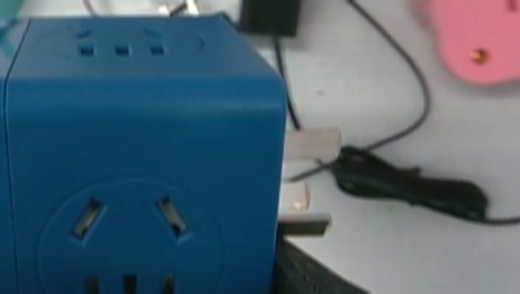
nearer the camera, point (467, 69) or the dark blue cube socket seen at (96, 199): The dark blue cube socket seen at (96, 199)
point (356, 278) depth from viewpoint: 0.326 m
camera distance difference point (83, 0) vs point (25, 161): 0.234 m
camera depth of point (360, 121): 0.323 m
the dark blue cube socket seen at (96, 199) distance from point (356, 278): 0.241 m
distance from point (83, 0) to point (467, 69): 0.181 m
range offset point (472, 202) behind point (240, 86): 0.202 m
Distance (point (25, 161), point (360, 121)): 0.240 m
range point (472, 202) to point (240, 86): 0.224 m
